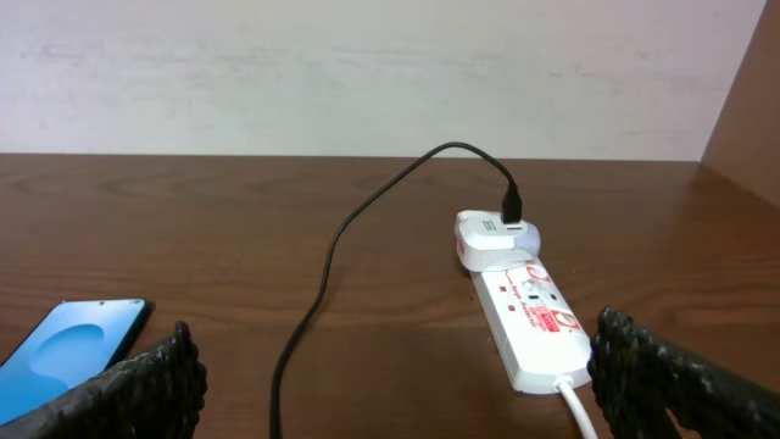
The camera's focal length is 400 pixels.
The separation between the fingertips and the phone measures 31 cm.
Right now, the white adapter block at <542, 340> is 22 cm from the gripper tips.
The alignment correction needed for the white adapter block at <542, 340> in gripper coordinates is 11 cm right and 13 cm down.
